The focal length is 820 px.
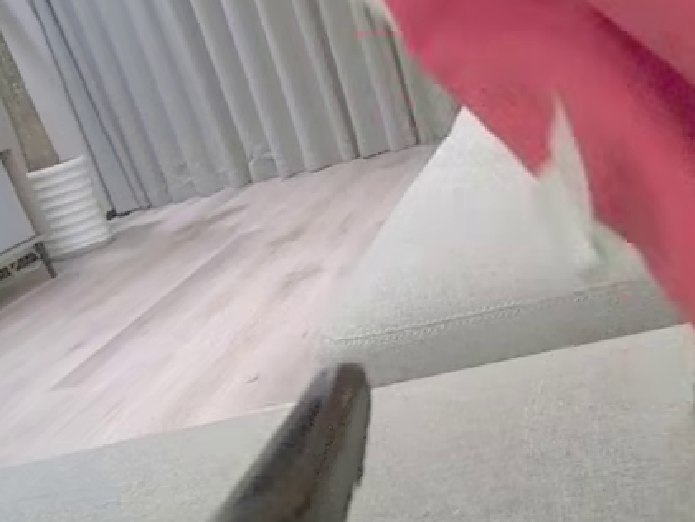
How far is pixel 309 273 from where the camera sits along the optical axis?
7.616 feet

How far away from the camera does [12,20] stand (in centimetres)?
402.1

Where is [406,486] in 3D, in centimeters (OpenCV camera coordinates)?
(2.6, 10.1, 36.2)

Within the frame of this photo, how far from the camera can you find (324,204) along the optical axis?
10.595ft

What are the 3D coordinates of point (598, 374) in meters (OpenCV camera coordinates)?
(0.132, 0.060, 0.415)

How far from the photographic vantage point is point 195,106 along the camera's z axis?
166.33 inches

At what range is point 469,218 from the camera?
0.852m

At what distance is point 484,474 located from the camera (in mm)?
347

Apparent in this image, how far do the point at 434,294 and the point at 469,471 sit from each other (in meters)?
0.384

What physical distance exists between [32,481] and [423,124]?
3574 millimetres

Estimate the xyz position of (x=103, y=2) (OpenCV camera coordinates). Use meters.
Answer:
(-1.097, -1.188, 4.169)

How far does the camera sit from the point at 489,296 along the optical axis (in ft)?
2.286

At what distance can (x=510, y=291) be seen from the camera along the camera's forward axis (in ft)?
2.261

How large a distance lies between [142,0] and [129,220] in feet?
3.336

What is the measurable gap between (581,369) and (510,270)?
0.967 feet

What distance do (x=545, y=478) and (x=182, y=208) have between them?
12.521ft

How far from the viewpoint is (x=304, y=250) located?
8.412 ft
